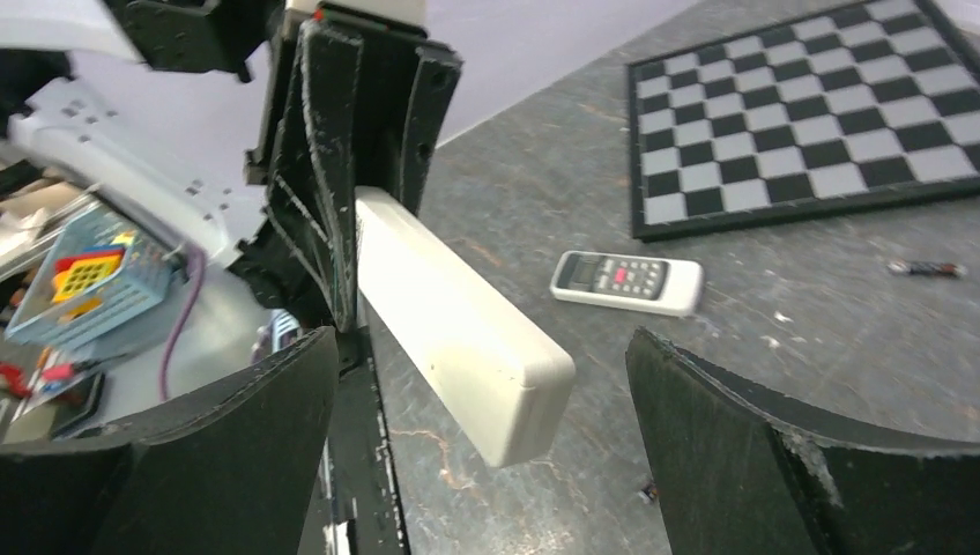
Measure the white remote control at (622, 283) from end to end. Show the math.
True size: about 13.6 cm
Edges: (552, 277), (702, 290)
Size in the image = sqrt((702 - 552)^2 + (290 - 277)^2) = 151 px
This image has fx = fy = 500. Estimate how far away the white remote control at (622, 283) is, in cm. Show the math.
Distance = focal length * true size / size in the image = 500 * 13.6 / 151 = 45.0 cm
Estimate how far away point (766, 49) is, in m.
0.575
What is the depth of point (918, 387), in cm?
33.3
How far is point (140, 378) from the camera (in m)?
0.687
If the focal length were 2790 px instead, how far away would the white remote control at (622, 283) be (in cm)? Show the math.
Distance = focal length * true size / size in the image = 2790 * 13.6 / 151 = 251.3 cm
